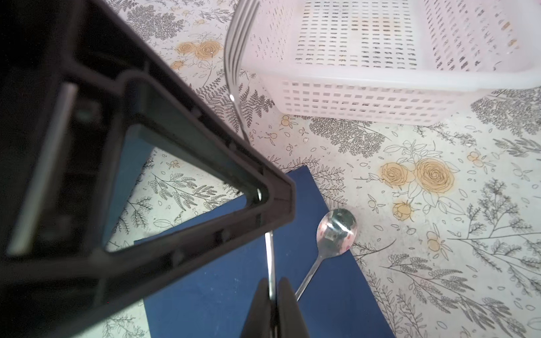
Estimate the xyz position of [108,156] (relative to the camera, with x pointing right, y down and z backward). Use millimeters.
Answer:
(-34, -2, -47)

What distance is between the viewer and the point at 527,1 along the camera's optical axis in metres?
0.190

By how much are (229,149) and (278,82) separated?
0.168 metres

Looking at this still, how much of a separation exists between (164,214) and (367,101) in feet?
0.816

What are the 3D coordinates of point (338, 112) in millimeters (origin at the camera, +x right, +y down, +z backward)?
(80, -62, -258)

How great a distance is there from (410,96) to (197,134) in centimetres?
21.3

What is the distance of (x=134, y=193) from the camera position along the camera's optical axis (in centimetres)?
27.3

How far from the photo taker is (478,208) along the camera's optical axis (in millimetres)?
222

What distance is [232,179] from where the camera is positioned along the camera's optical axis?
83mm

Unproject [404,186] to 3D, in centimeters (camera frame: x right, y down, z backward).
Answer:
(14.6, 1.7, -24.0)

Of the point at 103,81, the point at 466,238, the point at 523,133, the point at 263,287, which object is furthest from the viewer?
the point at 523,133

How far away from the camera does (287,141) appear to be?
0.280 m

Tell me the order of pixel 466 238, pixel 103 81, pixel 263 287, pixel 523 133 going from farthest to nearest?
pixel 523 133 → pixel 466 238 → pixel 263 287 → pixel 103 81

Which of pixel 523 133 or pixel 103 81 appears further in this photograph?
pixel 523 133

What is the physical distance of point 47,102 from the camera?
37 millimetres

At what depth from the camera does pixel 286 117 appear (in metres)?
0.296

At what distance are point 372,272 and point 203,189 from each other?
0.196 meters

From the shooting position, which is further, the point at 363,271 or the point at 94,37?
the point at 363,271

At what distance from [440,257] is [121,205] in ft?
1.105

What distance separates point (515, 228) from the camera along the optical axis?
0.211 m

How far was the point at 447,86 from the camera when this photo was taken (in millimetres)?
162

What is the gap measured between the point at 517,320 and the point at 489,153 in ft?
0.501

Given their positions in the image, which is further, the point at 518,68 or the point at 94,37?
the point at 518,68
